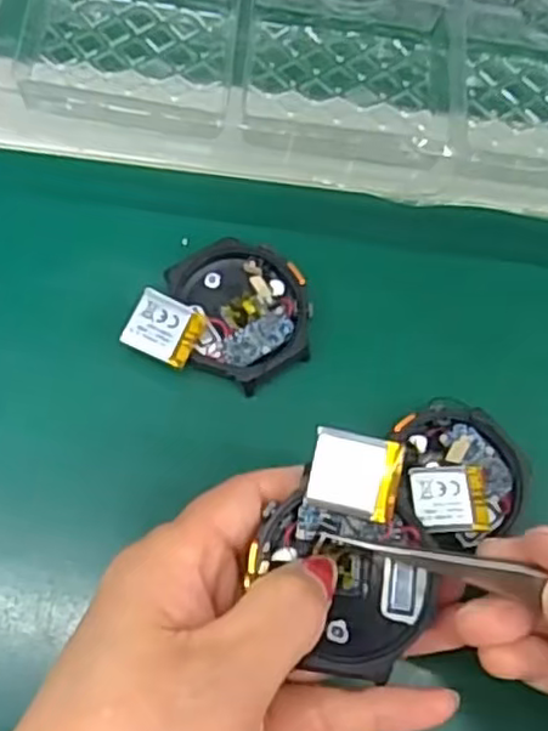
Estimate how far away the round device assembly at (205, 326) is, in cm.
27.0
